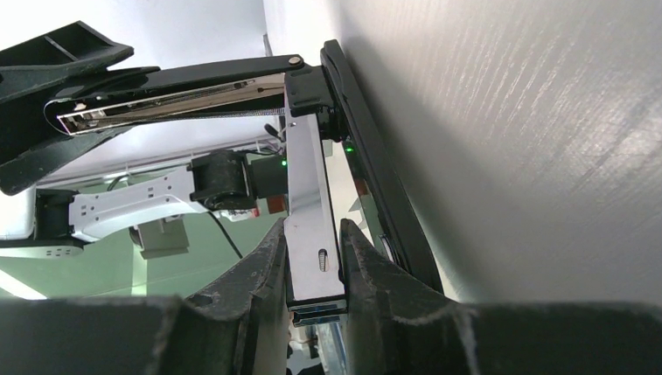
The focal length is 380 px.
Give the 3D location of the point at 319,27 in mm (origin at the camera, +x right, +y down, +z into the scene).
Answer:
(-7, -104, 241)

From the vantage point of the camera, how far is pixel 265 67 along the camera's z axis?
20.2cm

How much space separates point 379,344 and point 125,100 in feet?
0.676

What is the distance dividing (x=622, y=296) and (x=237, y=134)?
89.0 cm

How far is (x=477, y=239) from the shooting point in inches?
4.06

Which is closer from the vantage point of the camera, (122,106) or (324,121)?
(324,121)

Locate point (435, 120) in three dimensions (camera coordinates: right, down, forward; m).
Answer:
(0.031, -0.020, 0.113)

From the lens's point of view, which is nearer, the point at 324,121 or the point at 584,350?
the point at 584,350

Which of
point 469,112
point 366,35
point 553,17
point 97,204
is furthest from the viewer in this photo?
point 97,204

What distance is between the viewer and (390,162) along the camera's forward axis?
14.2 centimetres

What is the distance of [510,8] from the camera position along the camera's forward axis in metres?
0.073

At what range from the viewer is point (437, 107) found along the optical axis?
11.0 cm

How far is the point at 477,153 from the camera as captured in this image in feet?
0.312

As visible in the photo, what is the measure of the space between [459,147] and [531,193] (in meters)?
0.028

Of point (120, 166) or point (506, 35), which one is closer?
point (506, 35)

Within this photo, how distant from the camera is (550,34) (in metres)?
0.065

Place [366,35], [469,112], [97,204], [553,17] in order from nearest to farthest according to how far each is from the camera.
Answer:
1. [553,17]
2. [469,112]
3. [366,35]
4. [97,204]

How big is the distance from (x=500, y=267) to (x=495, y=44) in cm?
5.3

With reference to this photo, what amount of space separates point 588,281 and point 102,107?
0.766 ft

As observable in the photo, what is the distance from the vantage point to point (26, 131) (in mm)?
228

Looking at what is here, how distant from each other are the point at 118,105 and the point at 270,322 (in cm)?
18.5

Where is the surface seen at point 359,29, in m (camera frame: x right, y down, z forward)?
(0.013, -0.069, 0.163)

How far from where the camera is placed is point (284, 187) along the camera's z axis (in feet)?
1.828
